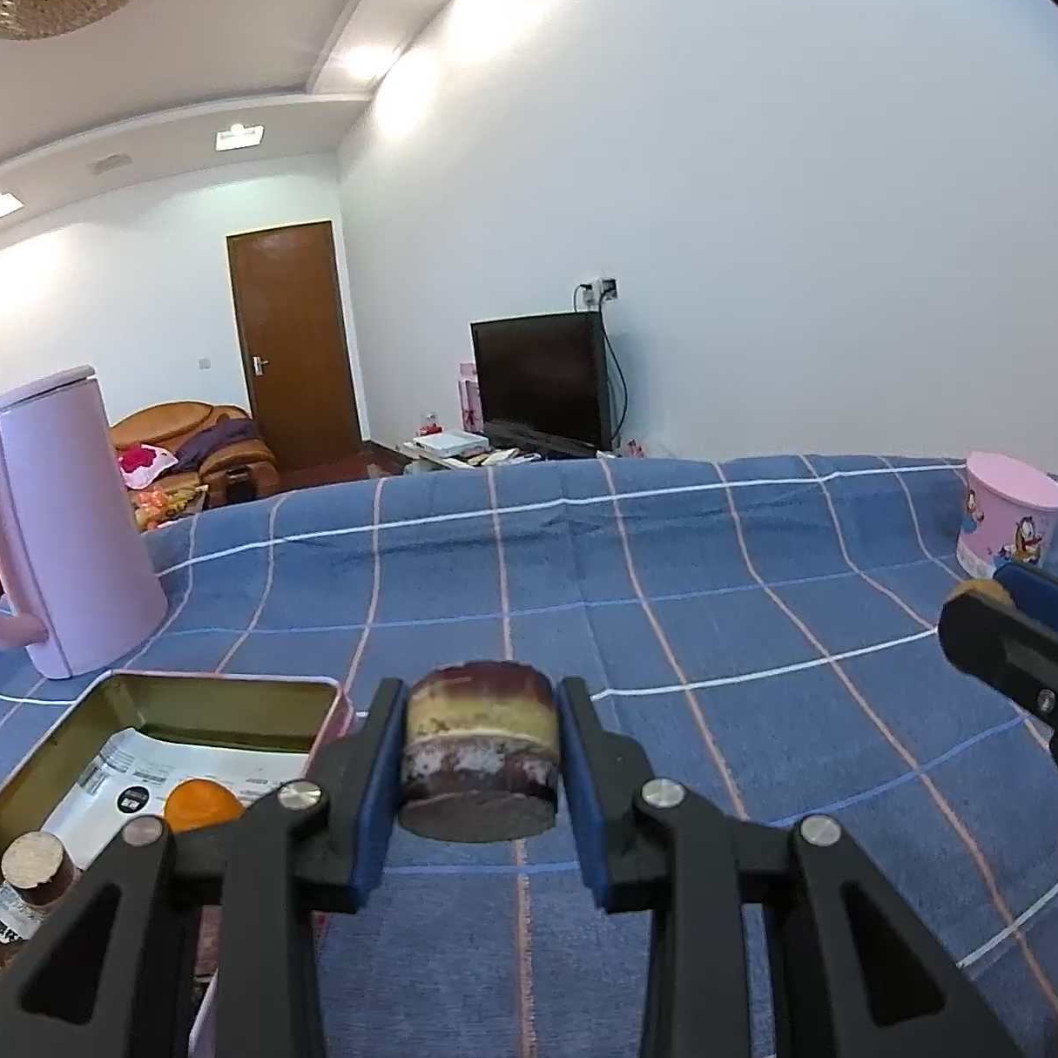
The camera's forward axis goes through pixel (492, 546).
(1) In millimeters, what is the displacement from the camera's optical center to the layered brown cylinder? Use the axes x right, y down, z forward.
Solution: [0, 36, 90]
